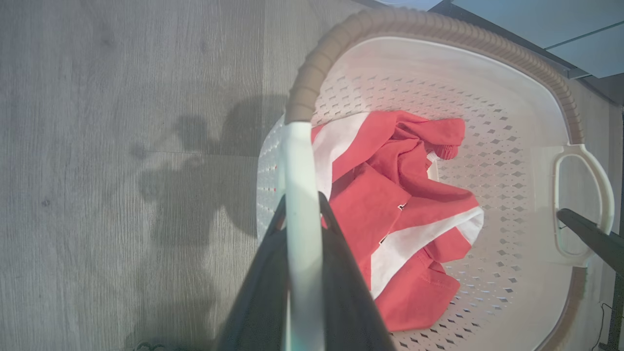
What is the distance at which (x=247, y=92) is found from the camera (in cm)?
41.4

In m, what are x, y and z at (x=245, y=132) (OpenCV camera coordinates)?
(-0.113, -0.064, 0.413)

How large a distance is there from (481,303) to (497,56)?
0.760 feet

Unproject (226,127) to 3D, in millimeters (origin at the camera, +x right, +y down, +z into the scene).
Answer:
(-142, -69, 401)

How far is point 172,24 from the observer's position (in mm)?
371

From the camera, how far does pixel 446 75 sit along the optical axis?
163 millimetres

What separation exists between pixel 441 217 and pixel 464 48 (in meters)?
0.12

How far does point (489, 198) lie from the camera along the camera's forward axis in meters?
0.26

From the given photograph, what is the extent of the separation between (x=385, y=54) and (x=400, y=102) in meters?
0.08

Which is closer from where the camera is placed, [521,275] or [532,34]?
[521,275]

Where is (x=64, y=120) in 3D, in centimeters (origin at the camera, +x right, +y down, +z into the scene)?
(-35.1, -6.9, 32.4)

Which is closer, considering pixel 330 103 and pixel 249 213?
pixel 330 103

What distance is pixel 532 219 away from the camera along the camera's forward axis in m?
0.23

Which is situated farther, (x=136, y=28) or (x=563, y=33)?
(x=563, y=33)

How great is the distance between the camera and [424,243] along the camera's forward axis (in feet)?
0.62

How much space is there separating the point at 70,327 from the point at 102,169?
0.765 ft

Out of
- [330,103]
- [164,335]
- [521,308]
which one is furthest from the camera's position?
[164,335]

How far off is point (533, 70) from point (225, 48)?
0.41m

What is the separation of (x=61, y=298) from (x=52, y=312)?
24 mm

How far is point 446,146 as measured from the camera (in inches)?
10.01

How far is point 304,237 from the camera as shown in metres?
0.07

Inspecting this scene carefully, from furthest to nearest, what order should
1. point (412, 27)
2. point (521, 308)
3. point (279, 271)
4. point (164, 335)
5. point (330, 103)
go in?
point (164, 335) → point (521, 308) → point (330, 103) → point (412, 27) → point (279, 271)

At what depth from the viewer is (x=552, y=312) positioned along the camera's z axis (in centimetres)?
19.8
